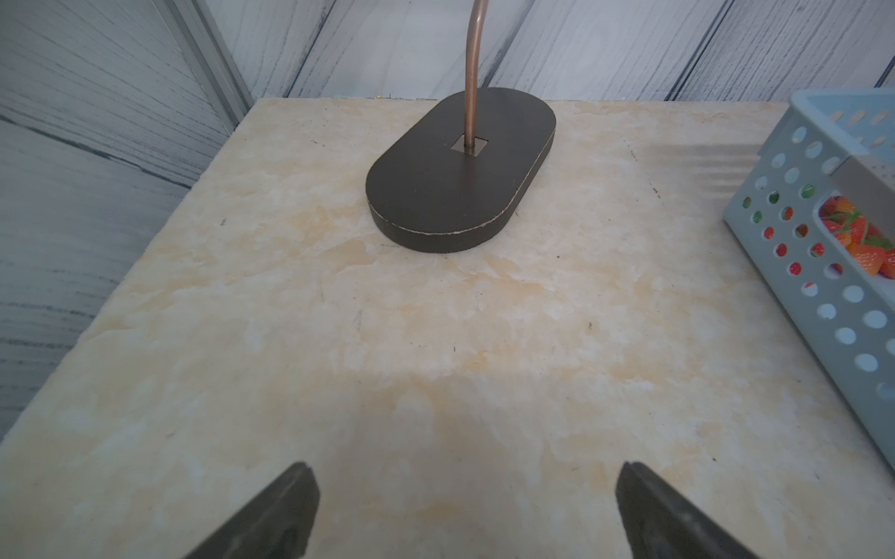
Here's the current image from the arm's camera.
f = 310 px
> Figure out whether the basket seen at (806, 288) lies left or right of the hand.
Right.
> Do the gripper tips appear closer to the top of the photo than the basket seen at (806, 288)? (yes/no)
No.
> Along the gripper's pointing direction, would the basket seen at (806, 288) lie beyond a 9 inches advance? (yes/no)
No.
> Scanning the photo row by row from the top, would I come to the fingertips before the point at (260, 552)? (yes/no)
Yes.
